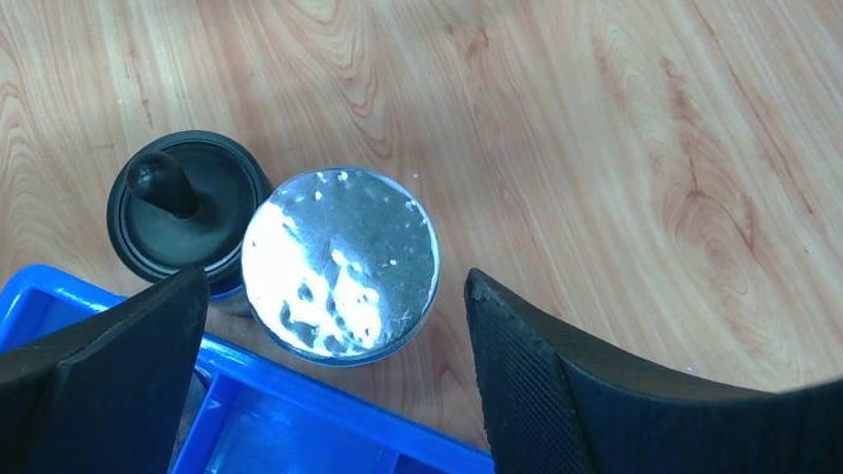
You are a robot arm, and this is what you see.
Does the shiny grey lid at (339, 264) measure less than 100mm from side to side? Yes.
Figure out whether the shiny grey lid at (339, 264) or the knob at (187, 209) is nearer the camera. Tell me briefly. The shiny grey lid is closer.
